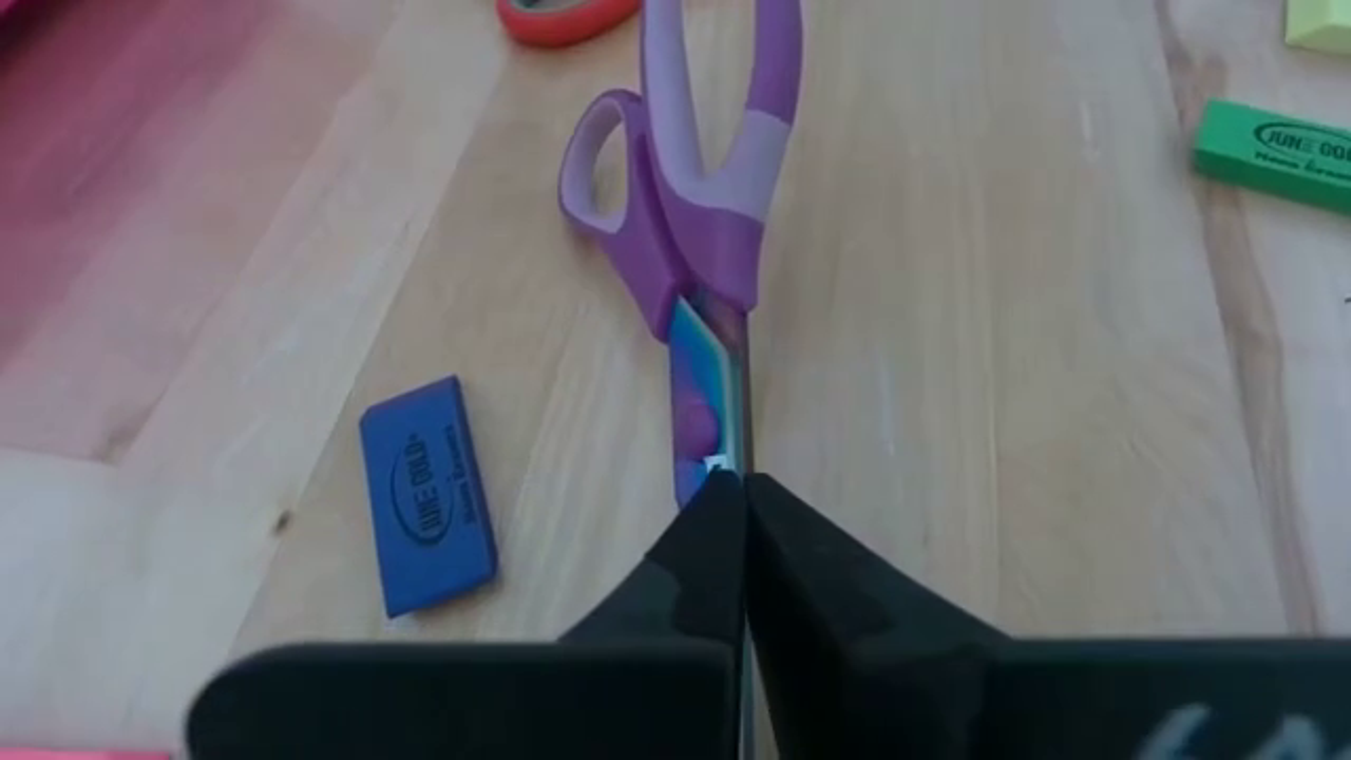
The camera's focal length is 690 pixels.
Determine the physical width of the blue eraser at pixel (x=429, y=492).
2.2 centimetres

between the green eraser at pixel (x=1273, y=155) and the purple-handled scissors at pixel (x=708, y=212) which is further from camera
The green eraser

